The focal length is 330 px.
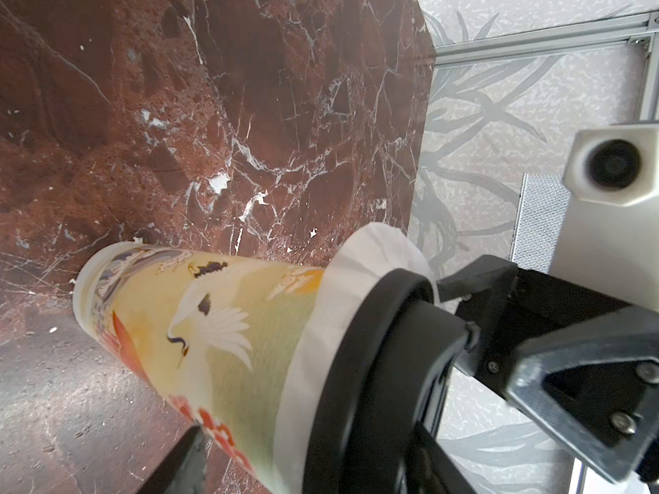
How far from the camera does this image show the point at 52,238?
0.16m

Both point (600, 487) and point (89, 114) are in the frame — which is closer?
point (89, 114)

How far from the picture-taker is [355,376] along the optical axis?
0.08 metres

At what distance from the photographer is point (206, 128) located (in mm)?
237

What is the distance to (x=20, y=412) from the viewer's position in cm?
15.4

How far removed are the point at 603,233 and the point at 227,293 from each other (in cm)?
17.7

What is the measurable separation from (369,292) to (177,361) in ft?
0.23

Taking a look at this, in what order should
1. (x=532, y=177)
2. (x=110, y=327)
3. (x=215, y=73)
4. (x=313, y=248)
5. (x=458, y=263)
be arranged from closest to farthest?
1. (x=110, y=327)
2. (x=215, y=73)
3. (x=313, y=248)
4. (x=532, y=177)
5. (x=458, y=263)

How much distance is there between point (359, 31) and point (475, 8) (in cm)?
37.3

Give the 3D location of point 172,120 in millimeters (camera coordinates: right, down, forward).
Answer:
(-105, -79, 212)

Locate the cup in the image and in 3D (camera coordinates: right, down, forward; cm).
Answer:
(215, 329), at (-3.7, 2.5, 10.2)

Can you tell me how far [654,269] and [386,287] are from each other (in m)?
0.14

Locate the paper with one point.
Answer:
(358,262)

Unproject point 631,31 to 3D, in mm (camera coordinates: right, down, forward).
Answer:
(528, -355, 650)

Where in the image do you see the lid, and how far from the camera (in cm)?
[378, 369], 8.3 cm

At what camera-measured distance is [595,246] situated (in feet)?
0.57

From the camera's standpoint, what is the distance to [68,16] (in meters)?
0.15

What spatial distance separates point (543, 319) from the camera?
0.19 metres

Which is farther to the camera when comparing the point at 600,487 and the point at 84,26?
the point at 600,487

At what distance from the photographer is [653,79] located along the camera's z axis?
639 millimetres
